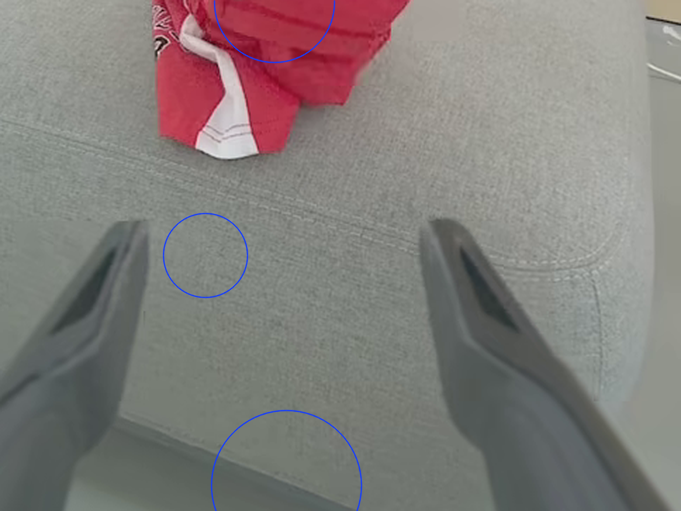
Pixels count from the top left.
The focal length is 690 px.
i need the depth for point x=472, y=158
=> Roughly 39.4 centimetres from the viewpoint.
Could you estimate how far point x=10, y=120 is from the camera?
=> Its depth is about 40.6 centimetres.
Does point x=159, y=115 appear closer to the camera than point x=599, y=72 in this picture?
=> Yes.
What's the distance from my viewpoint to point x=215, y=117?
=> Depth: 39.0 centimetres.
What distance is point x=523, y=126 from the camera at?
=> I'd estimate 41.6 centimetres.
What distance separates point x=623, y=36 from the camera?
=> About 54.7 centimetres.
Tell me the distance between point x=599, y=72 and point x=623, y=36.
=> I'd say 8.5 centimetres.
